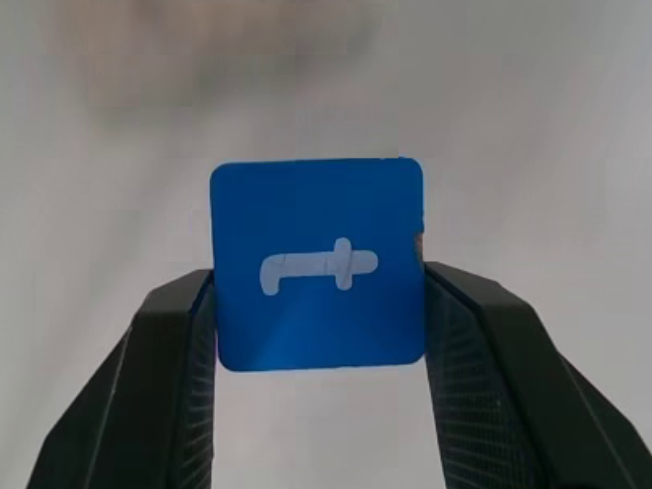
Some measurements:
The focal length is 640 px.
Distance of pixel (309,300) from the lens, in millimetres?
97
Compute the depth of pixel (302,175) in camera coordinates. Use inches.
3.8
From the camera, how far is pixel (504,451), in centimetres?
6.7
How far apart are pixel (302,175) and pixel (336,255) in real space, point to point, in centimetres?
1.3
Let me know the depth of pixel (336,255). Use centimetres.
9.7
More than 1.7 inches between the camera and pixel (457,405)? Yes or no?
yes
